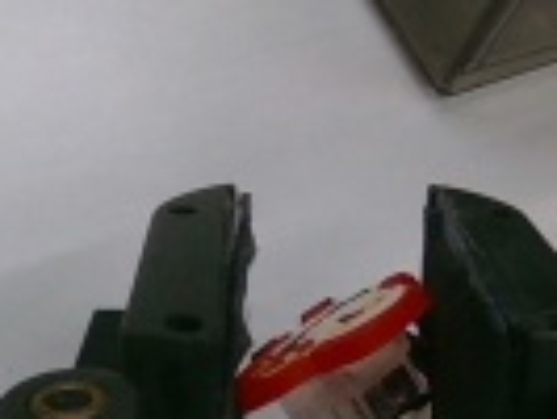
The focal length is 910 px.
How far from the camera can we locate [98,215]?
14.2cm

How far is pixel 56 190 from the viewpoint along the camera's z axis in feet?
0.465

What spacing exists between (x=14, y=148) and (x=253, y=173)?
39mm

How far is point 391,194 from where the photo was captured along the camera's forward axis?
6.19 inches

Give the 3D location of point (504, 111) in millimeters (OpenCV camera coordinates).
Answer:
(42, -18, 173)

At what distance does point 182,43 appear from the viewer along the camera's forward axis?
0.531 feet

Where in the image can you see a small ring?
(349,387)

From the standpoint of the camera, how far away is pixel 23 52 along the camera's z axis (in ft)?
0.502

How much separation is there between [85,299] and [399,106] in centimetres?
6.8

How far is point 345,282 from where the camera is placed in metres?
0.147

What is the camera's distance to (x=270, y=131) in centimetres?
15.7

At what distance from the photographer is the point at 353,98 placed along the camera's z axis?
0.543 feet

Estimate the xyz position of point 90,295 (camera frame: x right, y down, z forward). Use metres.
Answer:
(-0.028, 0.013, 0.135)
